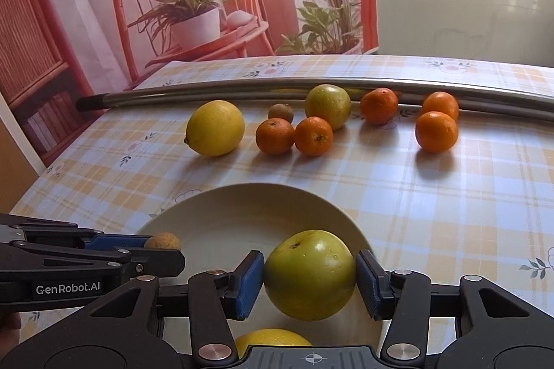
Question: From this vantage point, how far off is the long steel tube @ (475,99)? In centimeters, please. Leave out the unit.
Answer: 28.9

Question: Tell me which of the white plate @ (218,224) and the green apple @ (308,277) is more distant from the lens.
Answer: white plate

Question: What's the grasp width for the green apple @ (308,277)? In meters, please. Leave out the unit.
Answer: 0.041

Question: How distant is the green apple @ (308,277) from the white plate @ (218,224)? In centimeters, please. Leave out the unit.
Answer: 13.8

